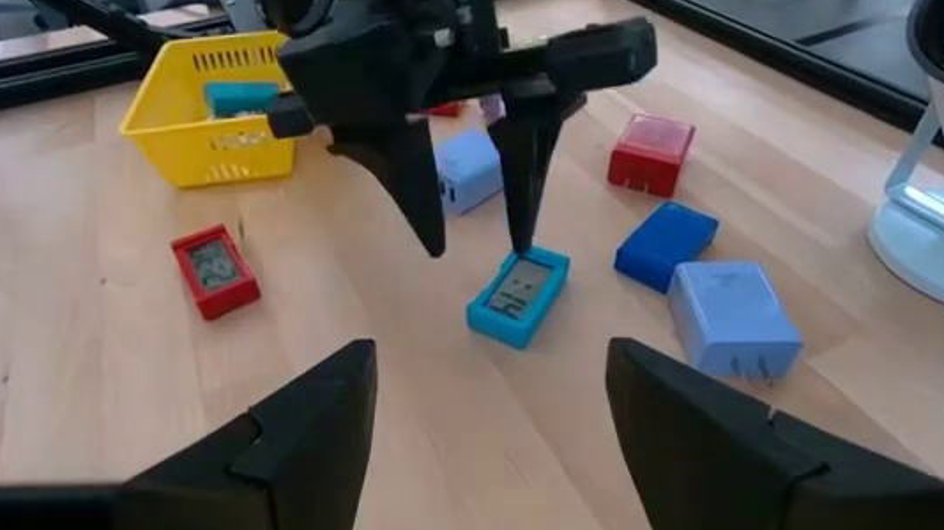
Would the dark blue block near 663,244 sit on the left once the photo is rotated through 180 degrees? Yes
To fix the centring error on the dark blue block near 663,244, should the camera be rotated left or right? Right
